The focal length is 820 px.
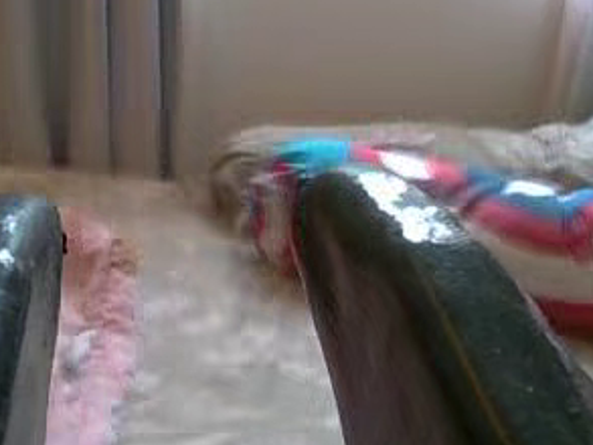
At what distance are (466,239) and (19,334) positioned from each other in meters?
0.041

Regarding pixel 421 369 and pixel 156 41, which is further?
pixel 156 41

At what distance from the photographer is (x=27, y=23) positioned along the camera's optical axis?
132.4 cm

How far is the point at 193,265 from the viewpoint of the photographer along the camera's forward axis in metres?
1.095

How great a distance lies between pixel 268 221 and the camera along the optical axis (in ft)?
3.607

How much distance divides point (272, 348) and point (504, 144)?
58.9 centimetres

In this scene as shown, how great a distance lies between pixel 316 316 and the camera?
103mm

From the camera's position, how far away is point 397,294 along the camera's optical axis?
0.072 metres

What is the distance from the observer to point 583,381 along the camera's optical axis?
0.066 metres

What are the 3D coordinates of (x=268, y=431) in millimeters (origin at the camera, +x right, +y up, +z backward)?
(-30, -200, -787)

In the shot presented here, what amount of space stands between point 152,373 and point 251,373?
107 mm

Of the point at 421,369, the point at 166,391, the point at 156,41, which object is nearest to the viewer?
the point at 421,369

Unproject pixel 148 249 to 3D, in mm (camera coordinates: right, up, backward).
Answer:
(-209, -37, -1124)

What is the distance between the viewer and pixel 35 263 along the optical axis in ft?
0.252

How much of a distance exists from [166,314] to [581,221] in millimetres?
511

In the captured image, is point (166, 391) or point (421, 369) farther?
point (166, 391)

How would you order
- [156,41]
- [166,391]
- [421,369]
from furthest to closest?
1. [156,41]
2. [166,391]
3. [421,369]

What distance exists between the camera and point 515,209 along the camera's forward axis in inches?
41.18

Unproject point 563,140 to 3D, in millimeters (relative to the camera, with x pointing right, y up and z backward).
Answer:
(405, 129, -1318)

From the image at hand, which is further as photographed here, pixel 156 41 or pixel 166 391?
pixel 156 41

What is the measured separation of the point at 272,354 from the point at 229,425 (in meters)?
0.143

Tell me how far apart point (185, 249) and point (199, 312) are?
0.183 metres

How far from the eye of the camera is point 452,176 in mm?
1089
